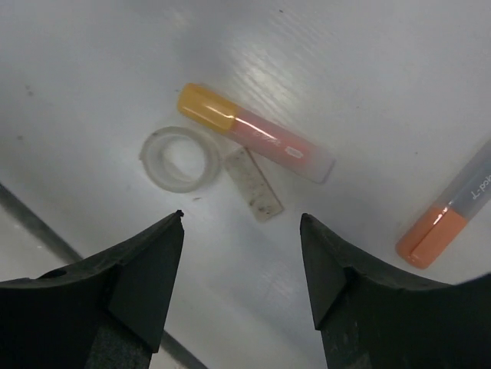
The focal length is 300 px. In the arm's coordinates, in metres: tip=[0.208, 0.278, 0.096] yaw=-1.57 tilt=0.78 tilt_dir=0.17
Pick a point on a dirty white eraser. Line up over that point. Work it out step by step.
Dirty white eraser: at (241, 167)
Where the gripper would land: (260, 199)
Gap right in the picture ≈ -0.014 m
Gap up in the picture ≈ 0.023 m
Picture right, in the arm's axes = (cos(yaw), sin(yaw)) = (cos(-1.57), sin(-1.57)) = (0.001, -1.000)
Picture up, in the arm's axes = (-sin(yaw), cos(yaw)) = (1.000, 0.001)
Move = gap right × picture right + gap up × picture up = -0.014 × (0.001, -1.000) + 0.023 × (1.000, 0.001) = (0.023, 0.014) m
New position = tip + move = (0.208, 0.278) + (0.023, 0.014) = (0.231, 0.292) m
Distance to move = √(0.023² + 0.014²) = 0.027 m
Lined up already (within 0.02 m)? 0.027 ≥ 0.02, so no
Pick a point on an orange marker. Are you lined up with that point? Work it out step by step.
Orange marker: at (468, 194)
Where the gripper would land: (260, 199)
Gap right in the picture ≈ 0.137 m
Gap up in the picture ≈ 0.008 m
Picture right, in the arm's axes = (cos(yaw), sin(yaw)) = (cos(-1.57), sin(-1.57)) = (0.001, -1.000)
Picture up, in the arm's axes = (-sin(yaw), cos(yaw)) = (1.000, 0.001)
Move = gap right × picture right + gap up × picture up = 0.137 × (0.001, -1.000) + 0.008 × (1.000, 0.001) = (0.008, -0.137) m
New position = tip + move = (0.208, 0.278) + (0.008, -0.137) = (0.216, 0.141) m
Distance to move = √(0.008² + (-0.137)²) = 0.137 m
Lined up (within 0.02 m)? 0.137 ≥ 0.02, so no
